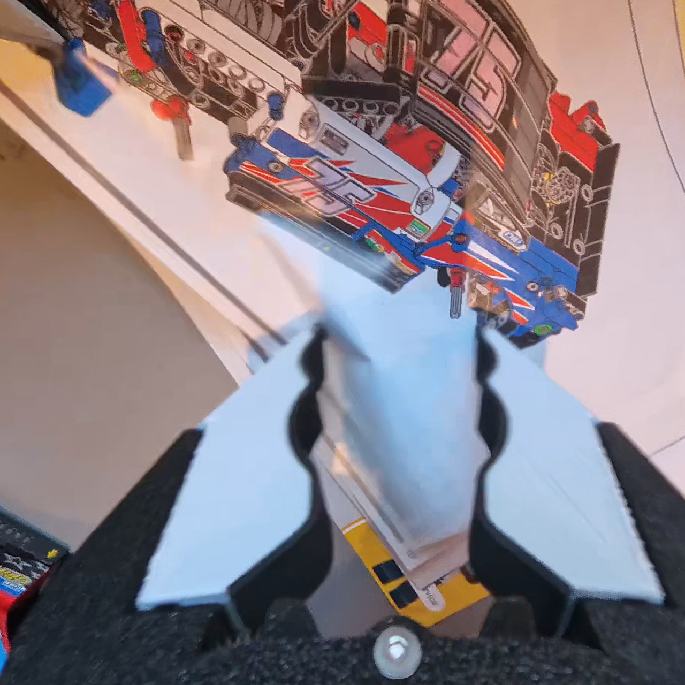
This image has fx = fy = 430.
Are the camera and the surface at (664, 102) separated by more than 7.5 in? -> No
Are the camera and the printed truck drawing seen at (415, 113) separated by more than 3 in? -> Yes
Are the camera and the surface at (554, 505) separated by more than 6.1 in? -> No
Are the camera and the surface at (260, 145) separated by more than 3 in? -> Yes
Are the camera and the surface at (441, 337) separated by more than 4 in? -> Yes
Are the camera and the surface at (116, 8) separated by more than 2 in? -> Yes
